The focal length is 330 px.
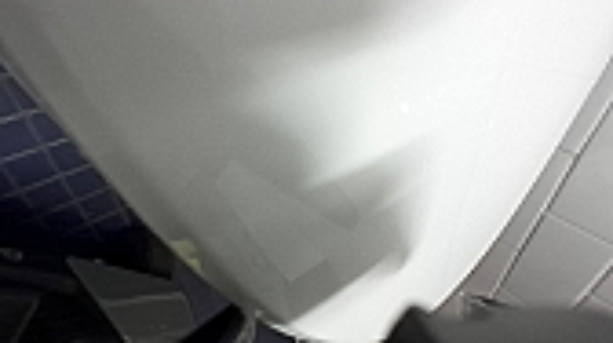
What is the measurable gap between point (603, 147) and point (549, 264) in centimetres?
19.8

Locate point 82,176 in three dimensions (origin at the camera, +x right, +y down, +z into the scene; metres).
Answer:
(-0.346, -0.006, 0.515)

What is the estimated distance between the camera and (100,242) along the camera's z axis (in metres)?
0.586

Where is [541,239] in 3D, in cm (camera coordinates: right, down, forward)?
(37.3, 9.0, 50.4)

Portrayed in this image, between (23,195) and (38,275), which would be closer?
(38,275)

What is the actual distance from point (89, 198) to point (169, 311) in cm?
23.8

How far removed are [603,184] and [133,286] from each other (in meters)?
0.645

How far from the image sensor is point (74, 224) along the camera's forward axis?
0.542 metres

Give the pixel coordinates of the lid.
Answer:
[366,136]

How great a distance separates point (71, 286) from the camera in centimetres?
36.4

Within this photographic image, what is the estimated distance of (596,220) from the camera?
0.453m

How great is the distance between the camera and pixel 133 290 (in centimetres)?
43.4

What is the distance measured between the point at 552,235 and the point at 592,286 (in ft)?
0.322

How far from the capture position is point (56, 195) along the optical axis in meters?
0.502

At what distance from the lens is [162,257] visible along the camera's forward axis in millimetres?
556

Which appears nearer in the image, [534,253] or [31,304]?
[31,304]

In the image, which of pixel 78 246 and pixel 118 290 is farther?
pixel 78 246

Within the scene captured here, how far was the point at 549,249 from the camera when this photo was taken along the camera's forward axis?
0.504 metres
